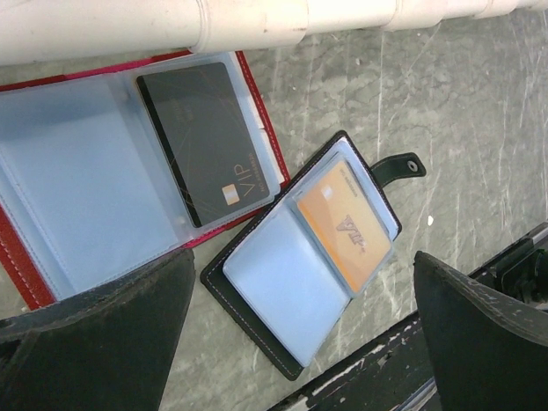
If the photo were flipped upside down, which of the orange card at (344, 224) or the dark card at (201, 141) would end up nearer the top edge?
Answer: The orange card
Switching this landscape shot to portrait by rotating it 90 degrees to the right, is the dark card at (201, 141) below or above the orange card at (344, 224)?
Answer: Above
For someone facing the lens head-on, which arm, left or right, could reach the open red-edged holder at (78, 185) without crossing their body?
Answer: Right
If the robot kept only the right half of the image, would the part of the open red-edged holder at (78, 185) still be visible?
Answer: No
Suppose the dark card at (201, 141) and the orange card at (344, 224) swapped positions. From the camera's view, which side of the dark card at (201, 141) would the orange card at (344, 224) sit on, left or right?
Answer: Left
